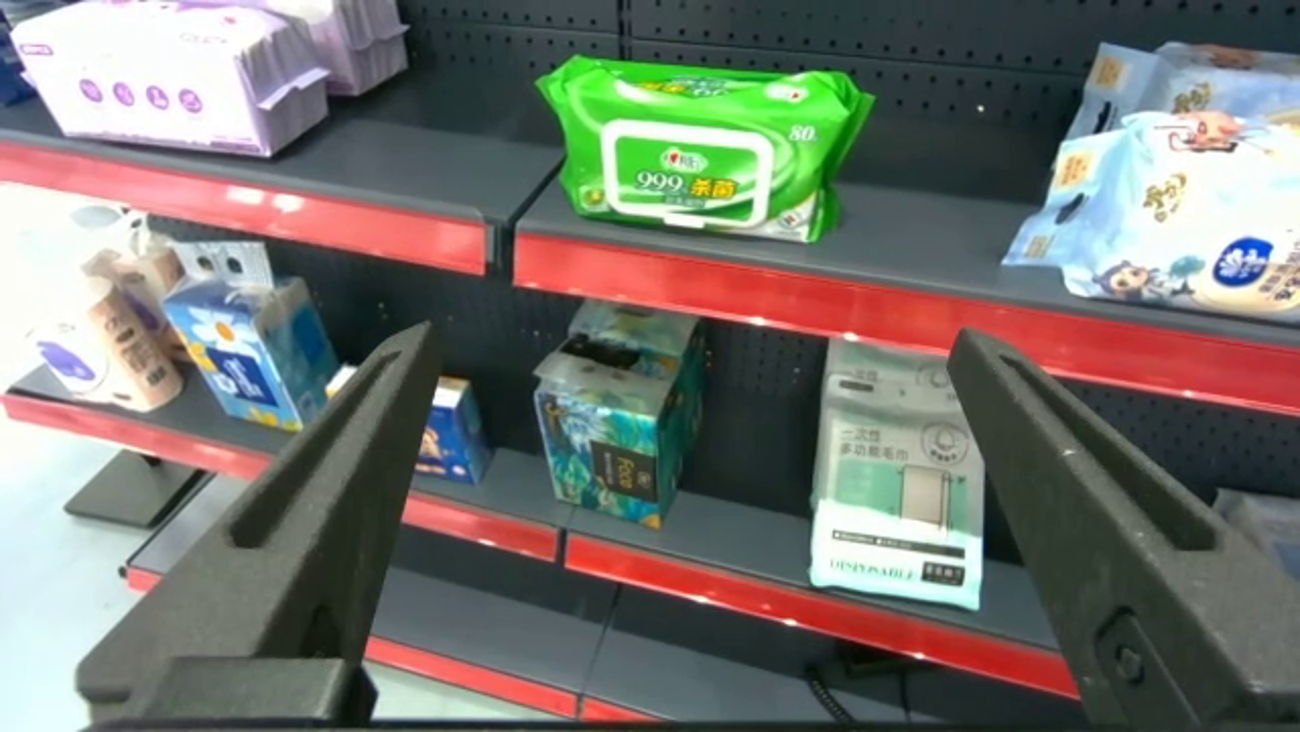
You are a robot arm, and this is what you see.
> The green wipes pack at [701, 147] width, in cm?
Around 11 cm across.
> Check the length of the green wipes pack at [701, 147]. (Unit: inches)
Maybe 7 in.
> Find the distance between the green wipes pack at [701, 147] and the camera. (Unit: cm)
Estimated at 43 cm.
